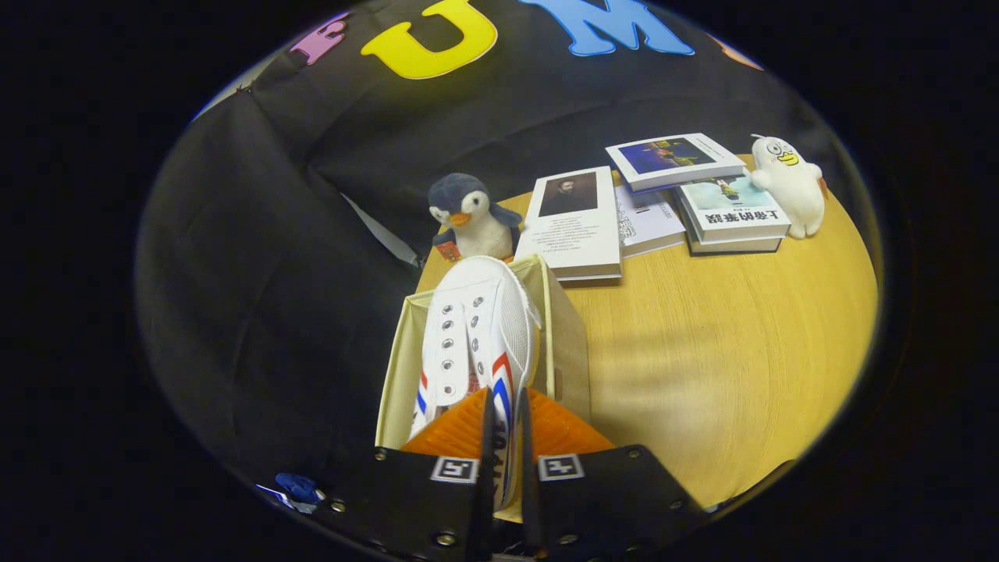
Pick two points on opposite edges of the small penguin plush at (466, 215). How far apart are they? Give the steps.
True size ≈ 15.6 cm
Endpoints: (431, 213), (521, 219)
Size in the image = √((521 - 431)² + (219 - 213)²) = 90 px
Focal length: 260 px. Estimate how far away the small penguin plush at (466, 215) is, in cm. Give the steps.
Depth = focal length · true size / size in the image = 260 · 15.6 / 90 = 45.1 cm
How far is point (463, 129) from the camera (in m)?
0.559
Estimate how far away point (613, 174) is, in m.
0.491
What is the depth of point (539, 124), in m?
0.530
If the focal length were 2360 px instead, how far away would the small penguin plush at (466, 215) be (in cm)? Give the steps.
Depth = focal length · true size / size in the image = 2360 · 15.6 / 90 = 409.1 cm
